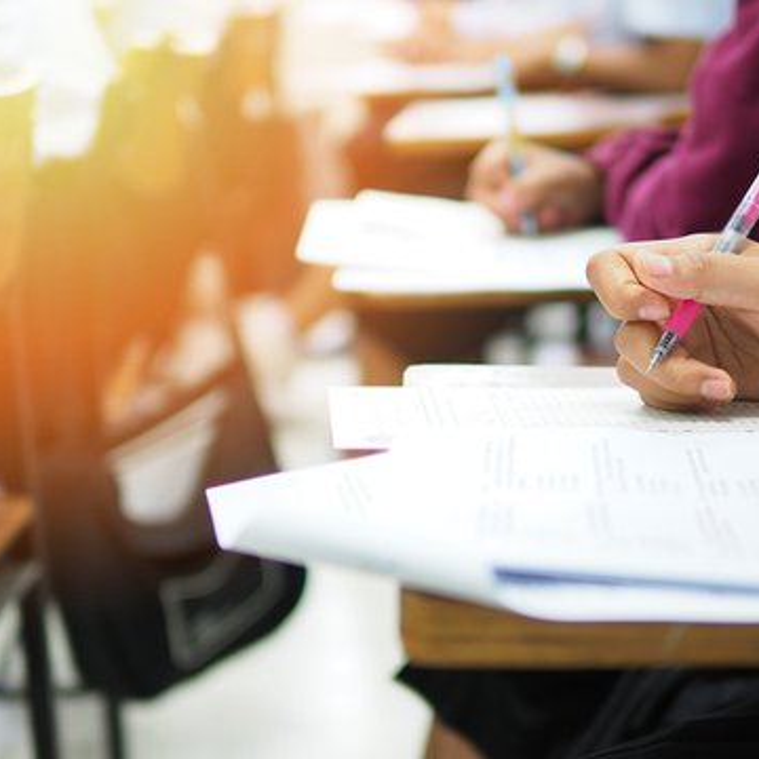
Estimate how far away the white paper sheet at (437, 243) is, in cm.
119.5
